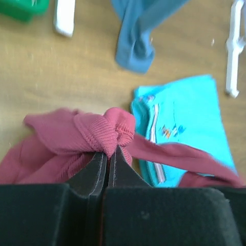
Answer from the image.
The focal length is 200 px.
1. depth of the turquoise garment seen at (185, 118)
461 millimetres or so.
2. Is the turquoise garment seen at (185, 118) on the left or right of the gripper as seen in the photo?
Right, that's it.
